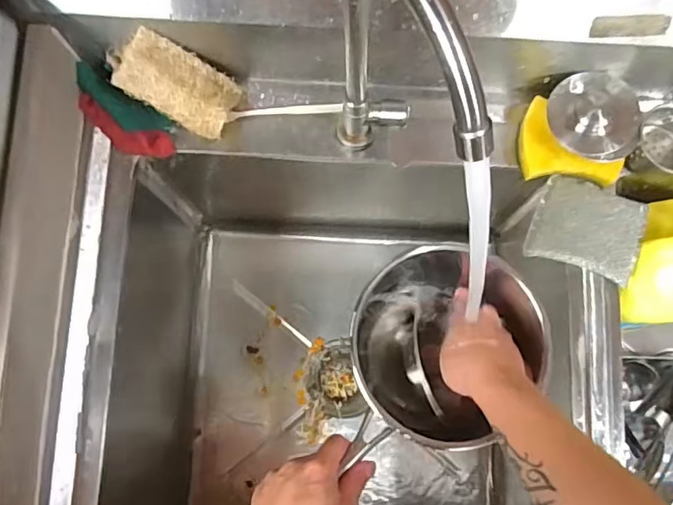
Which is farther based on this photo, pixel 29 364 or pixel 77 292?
pixel 77 292

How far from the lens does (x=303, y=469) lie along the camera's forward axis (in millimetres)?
429

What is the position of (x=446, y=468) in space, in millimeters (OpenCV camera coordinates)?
(159, 312, 750)

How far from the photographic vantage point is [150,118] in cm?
57.7

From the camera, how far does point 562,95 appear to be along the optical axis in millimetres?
530

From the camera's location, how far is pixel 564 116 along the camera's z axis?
0.532 m

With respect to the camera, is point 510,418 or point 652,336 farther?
point 652,336

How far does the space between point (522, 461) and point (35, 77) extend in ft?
1.725

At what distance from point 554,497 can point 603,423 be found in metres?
0.182

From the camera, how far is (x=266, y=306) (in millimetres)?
811

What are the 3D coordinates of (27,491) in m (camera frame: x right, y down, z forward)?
(-0.277, 0.217, 0.491)

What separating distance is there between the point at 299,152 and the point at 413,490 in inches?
19.59

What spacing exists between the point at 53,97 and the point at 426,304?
407 mm

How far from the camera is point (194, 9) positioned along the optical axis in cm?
51.0

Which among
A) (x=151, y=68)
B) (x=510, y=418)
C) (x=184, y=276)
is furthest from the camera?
(x=184, y=276)

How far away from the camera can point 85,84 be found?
566 millimetres

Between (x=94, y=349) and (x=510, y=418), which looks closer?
(x=510, y=418)

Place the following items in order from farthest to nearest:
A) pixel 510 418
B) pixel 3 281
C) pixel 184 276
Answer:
pixel 184 276, pixel 3 281, pixel 510 418

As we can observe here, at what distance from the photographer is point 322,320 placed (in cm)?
81.0

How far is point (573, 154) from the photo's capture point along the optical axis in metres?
0.533

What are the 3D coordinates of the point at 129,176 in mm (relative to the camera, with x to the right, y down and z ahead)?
(-208, -74, 572)

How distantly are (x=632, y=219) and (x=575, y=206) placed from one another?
5.8 centimetres

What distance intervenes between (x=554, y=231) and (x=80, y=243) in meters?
0.474
